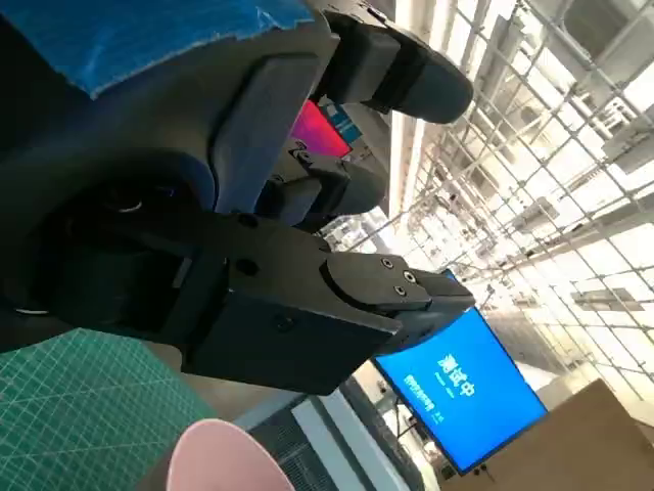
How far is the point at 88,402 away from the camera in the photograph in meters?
0.341

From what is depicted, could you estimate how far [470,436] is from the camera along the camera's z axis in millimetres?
1153

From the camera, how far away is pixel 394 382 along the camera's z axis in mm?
1153

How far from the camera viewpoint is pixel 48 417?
0.977 feet

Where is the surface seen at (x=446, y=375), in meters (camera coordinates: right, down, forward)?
(0.350, 0.372, 1.163)

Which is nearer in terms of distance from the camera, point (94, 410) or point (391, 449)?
point (94, 410)

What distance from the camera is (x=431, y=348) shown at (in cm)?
116.3

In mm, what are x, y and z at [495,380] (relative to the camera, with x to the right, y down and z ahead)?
(497, 387, 1168)

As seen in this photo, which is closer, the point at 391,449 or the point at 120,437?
the point at 120,437

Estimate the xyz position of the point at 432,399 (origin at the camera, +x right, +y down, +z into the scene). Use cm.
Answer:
(31.0, 43.8, 115.7)

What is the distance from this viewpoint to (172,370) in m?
0.495

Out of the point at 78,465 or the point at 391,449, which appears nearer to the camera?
the point at 78,465

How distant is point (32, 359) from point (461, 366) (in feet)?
3.577

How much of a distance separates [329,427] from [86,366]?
0.770m

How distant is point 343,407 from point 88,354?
76.7cm

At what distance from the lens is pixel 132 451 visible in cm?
35.2

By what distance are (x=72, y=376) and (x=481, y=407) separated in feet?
3.666

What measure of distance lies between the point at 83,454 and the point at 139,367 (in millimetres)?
138

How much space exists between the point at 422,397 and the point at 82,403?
3.282 feet

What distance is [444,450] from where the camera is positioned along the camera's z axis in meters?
1.150

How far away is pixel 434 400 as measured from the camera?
1157mm
